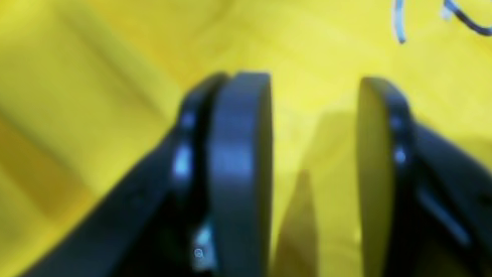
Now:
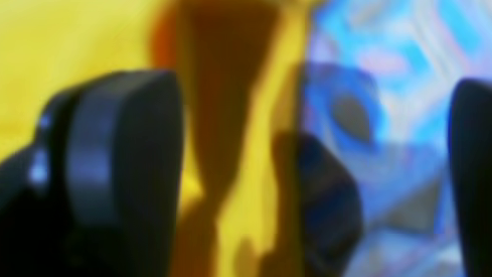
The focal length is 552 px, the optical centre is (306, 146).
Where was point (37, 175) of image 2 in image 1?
on the gripper
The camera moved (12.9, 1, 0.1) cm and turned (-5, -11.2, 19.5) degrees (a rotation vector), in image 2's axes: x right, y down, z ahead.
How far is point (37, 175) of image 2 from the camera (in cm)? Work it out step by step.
Match in image 1: it moves with the camera, so can't triangulate
Depth ≈ 8.0 cm
